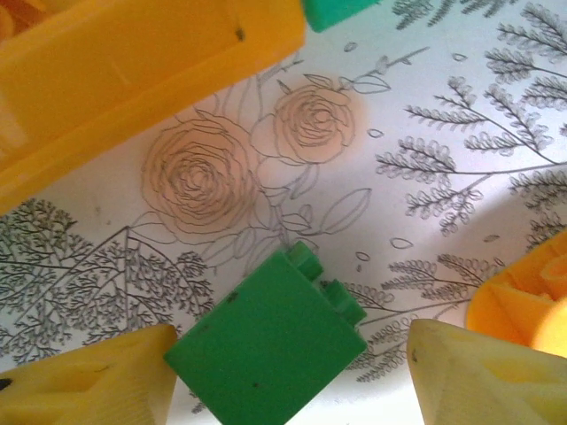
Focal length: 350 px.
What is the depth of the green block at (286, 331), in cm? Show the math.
True span ≈ 4.6 cm
Edges: (206, 405), (338, 283)
Span in the image = √((338 - 206)² + (405 - 283)²) = 180 px
Depth = focal length × true span / span in the image = 350 × 4.6 / 180 = 8.9 cm
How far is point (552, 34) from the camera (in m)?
0.113
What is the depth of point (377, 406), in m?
0.111
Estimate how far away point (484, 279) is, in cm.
11.1
